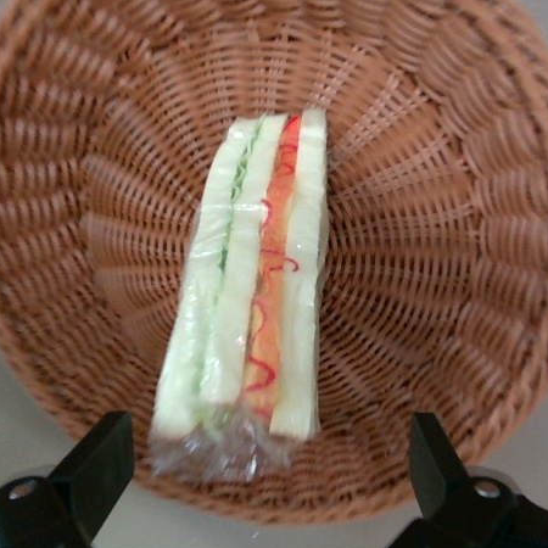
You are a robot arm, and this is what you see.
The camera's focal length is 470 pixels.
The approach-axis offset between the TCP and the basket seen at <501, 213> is 6.8cm.
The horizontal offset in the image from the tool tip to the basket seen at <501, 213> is 10.1cm to the right.
